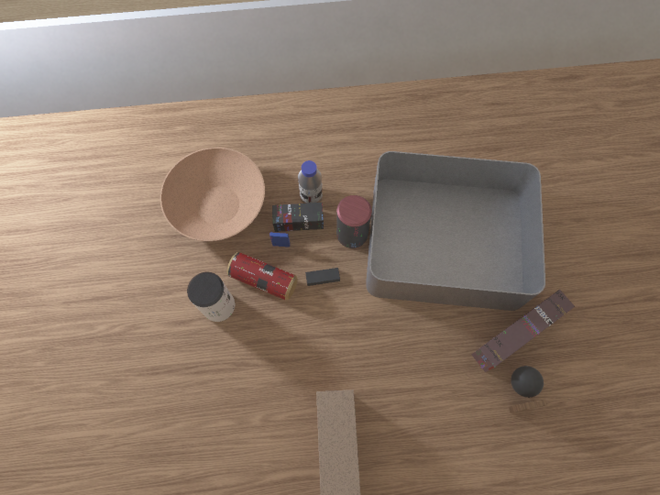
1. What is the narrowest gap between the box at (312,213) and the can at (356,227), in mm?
28mm
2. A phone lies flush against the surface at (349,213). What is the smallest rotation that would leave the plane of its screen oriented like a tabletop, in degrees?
0 deg
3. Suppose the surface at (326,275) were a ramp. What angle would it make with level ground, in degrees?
1 deg
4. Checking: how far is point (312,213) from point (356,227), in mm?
126mm
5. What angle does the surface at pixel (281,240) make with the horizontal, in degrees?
88 deg
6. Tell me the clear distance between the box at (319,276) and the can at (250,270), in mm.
18mm
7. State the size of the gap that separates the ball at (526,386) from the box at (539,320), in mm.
27mm
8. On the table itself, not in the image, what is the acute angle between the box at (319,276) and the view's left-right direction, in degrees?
9 deg
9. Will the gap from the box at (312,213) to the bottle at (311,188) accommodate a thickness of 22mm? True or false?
false
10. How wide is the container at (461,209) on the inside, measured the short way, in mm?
267mm
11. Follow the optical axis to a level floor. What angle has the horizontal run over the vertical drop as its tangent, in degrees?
21 deg
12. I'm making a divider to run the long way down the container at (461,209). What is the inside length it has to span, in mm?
313mm
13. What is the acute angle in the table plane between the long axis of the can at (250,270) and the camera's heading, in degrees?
66 deg
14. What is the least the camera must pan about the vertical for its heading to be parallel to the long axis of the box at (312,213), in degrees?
87 deg
